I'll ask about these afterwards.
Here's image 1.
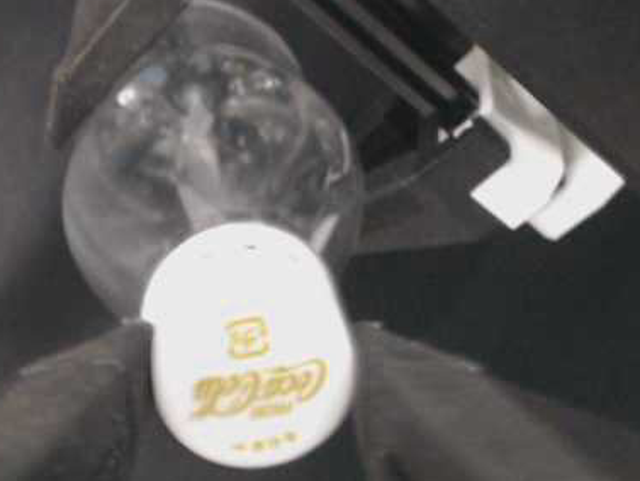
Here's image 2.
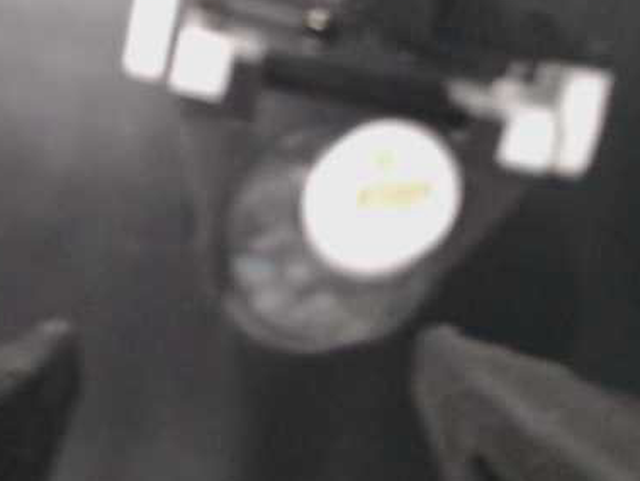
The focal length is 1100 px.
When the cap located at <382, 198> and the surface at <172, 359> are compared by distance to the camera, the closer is the cap located at <382, 198>.
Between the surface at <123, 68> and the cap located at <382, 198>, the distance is 21.9 centimeters.
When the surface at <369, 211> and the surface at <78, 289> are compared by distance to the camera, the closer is the surface at <369, 211>.
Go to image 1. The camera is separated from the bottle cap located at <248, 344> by 15.7 centimeters.
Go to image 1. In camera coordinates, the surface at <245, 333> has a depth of 15.6 centimeters.
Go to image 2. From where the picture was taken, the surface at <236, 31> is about 35.1 centimeters away.
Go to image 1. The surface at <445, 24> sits 25.3 centimeters from the camera.
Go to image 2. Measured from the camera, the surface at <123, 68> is 44.5 centimeters away.
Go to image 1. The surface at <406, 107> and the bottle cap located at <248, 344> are 13.3 centimeters apart.
